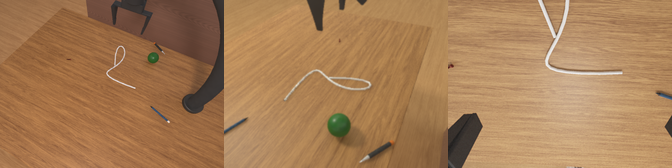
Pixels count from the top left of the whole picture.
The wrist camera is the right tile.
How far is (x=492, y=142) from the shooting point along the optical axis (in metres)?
0.522

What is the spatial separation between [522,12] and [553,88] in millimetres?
175

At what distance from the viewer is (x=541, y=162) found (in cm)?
60.5

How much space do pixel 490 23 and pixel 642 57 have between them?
0.293 metres

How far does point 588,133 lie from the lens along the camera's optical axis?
472 millimetres

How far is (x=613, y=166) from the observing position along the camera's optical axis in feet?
1.995

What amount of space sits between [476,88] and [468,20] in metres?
0.164

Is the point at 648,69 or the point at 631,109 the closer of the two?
the point at 648,69

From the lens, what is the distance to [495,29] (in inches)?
10.88

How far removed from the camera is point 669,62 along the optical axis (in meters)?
0.308

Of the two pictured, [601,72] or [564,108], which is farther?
[564,108]

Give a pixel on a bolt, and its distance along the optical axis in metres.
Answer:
(450, 66), 0.321 metres

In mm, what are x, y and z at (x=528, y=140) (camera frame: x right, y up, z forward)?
(-104, -190, 508)

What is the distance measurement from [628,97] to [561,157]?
0.353 meters

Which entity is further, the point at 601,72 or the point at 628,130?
the point at 628,130

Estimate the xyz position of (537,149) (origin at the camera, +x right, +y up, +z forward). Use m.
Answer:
(-0.081, -0.236, 0.544)

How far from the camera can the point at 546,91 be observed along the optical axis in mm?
366

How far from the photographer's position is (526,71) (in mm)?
332
